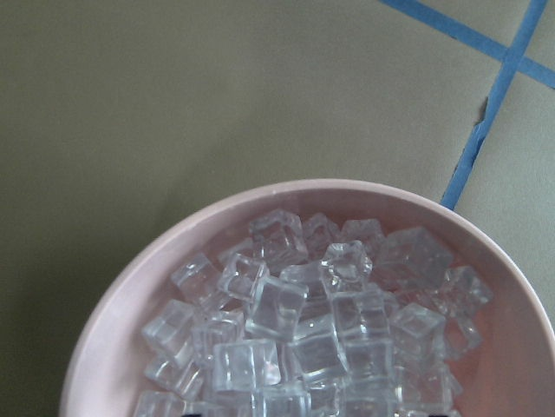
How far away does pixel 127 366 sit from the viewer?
0.20 m

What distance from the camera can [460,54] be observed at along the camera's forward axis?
250mm

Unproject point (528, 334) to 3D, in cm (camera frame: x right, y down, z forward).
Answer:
(10.7, 5.4, 17.0)

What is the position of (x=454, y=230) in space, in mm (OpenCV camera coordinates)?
(72, 10, 164)

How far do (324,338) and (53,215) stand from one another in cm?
17.3

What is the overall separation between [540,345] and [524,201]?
12.4 centimetres

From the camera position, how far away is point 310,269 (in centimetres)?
19.2

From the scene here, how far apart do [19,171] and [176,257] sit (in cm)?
12.2

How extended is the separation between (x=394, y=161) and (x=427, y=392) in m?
0.13

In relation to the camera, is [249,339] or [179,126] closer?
[249,339]

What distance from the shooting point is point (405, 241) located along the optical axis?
0.619 ft

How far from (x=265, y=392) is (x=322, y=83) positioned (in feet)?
0.57

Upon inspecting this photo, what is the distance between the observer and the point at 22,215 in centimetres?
23.7

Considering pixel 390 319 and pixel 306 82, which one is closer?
pixel 390 319

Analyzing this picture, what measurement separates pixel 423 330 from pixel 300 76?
158 mm

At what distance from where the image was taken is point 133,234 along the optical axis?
0.24m

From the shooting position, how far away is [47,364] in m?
0.24

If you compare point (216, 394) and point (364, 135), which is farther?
point (364, 135)

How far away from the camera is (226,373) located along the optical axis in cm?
18.2

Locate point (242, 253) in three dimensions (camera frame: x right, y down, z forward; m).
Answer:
(-0.018, 0.023, 0.199)

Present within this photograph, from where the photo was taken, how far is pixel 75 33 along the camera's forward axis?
23.2 centimetres
